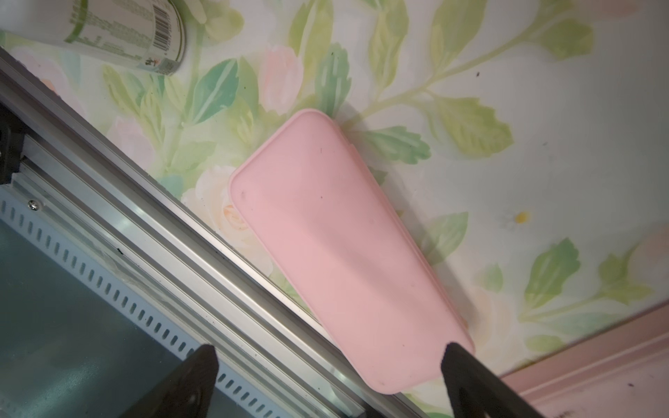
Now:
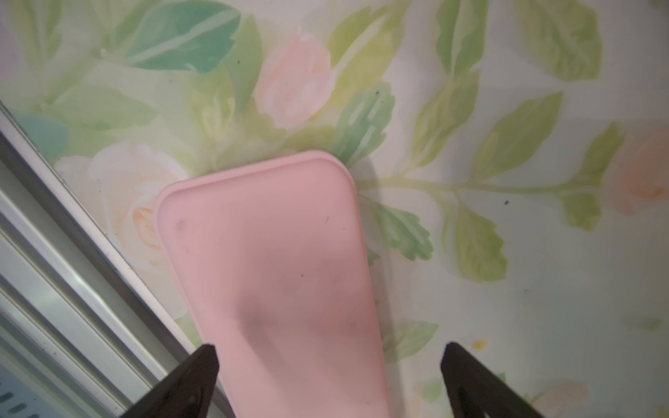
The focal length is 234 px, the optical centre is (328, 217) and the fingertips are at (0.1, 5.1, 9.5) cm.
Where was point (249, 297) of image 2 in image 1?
[297, 225]
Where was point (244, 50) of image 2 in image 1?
[245, 79]
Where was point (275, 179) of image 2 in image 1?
[281, 140]
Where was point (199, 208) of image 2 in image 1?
[248, 179]
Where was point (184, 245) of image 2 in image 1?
[249, 206]
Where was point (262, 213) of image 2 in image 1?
[282, 166]
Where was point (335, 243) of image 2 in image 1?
[333, 164]
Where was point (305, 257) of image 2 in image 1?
[318, 182]
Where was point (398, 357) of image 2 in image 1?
[443, 256]
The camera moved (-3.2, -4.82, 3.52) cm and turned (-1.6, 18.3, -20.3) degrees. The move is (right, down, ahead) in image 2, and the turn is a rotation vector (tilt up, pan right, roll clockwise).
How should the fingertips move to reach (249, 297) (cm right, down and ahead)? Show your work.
Same point in image 1: (297, 225)
Lens distortion: small
Corrected for the turn = (297, 225) rotated by (1.6, -18.3, 20.3) degrees = (217, 193)
Disparity in y = 193 - 297 = -104 px
Pixels from centre = 193 - 217 = -24 px
Depth = (focal length * move down - pixels from centre * move ahead) / disparity = (234 * (-4.82) - (-24) * 3.52) / (-104) = (-1127.88 - (-84.48)) / (-104) = -1043.4 / (-104) = 10.0 cm
Right of the camera ~ -3.4 cm
Down from the camera ~ 3.2 cm
Offset = (right, down, depth) - fingertips = (-3.4, 3.2, 10.0) - (0.1, 5.1, 9.5) = (-3.5, -1.9, 0.5) cm
Is that point where the fingertips would close? maybe
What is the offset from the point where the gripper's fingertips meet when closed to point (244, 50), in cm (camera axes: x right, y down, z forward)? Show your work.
Same point in image 1: (245, 79)
Lens distortion: small
Corrected for the turn = (245, 79) rotated by (1.6, -18.3, 20.3) degrees = (215, 11)
Disparity in y = 11 - 50 = -39 px
Pixels from centre = 11 - 217 = -206 px
Depth = (focal length * move down - pixels from centre * move ahead) / disparity = (234 * (-4.82) - (-206) * 3.52) / (-39) = (-1127.88 - (-725.12)) / (-39) = -402.76 / (-39) = 10.3 cm
Right of the camera ~ -3.7 cm
Down from the camera ~ -6.8 cm
Offset = (right, down, depth) - fingertips = (-3.7, -6.8, 10.3) - (0.1, 5.1, 9.5) = (-3.8, -11.9, 0.8) cm
Is that point where the fingertips would close? no
